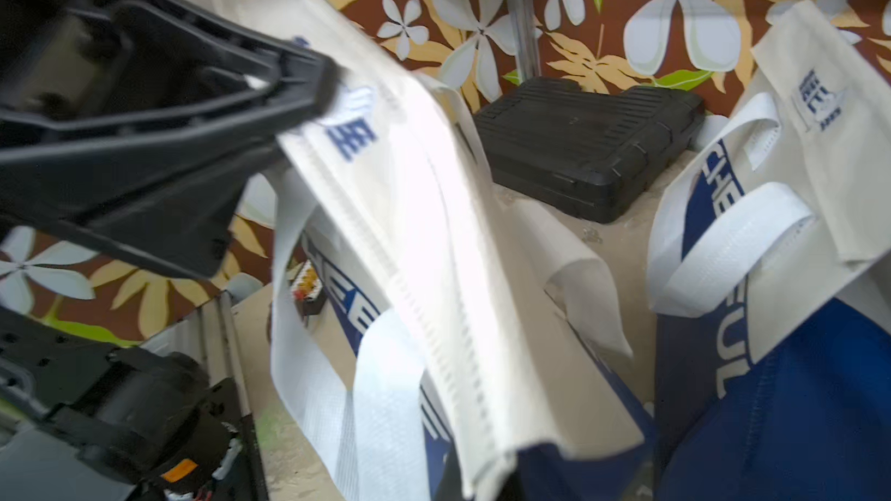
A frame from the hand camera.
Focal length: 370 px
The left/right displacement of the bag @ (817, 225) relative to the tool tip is 0.127 m right.
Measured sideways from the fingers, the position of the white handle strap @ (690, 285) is 0.114 m right.
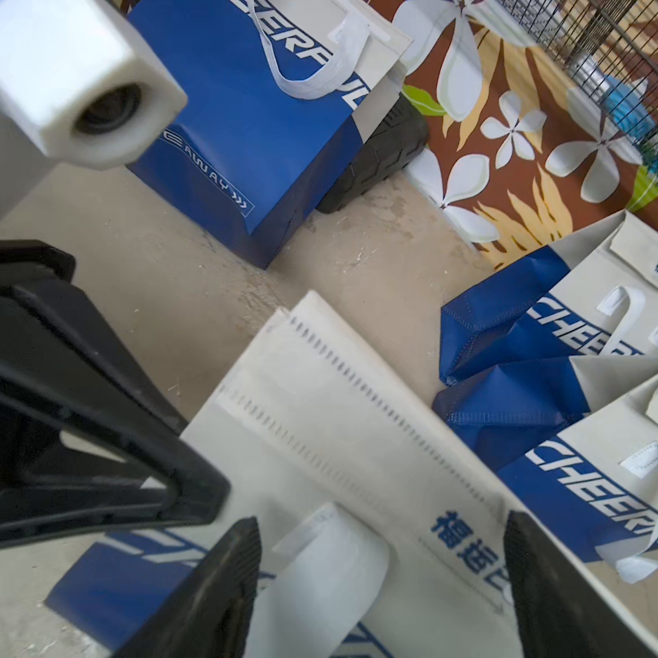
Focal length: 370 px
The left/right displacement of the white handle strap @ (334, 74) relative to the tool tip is 0.046 m left.
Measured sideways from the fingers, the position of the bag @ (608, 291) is 0.212 m right.
